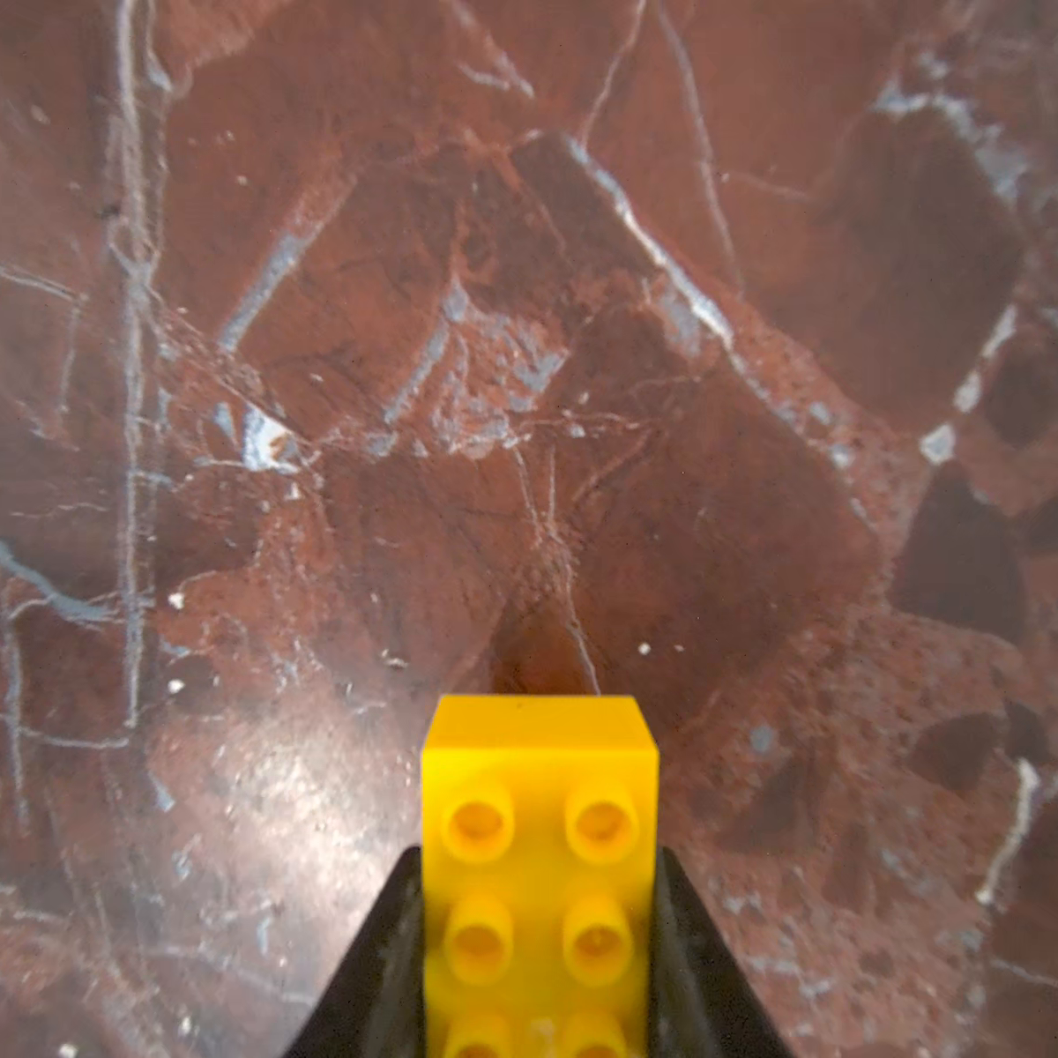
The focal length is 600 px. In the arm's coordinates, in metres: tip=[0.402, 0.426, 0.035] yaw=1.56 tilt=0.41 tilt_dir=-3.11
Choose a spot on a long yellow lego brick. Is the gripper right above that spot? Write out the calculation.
Long yellow lego brick: pixel (540, 823)
Going straight down, the gripper lands at: (536, 873)
Error right in the picture ≈ 0.001 m
Error up in the picture ≈ 0.016 m
Picture right, in the arm's axes = (cos(yaw), sin(yaw)) = (cos(1.56), sin(1.56)) = (0.011, 1.000)
Picture up, in the arm's axes = (-sin(yaw), cos(yaw)) = (-1.000, 0.011)
Move = error right * picture right + error up * picture up = 0.001 * (0.011, 1.000) + 0.016 * (-1.000, 0.011) = (-0.016, 0.001) m
Target = tip + move = (0.402, 0.426) + (-0.016, 0.001) = (0.386, 0.427) m
Length of the move = sqrt((-0.016)^2 + 0.001^2) = 0.016 m
Lined up (within 0.02 m)? 0.016 < 0.02, so yes
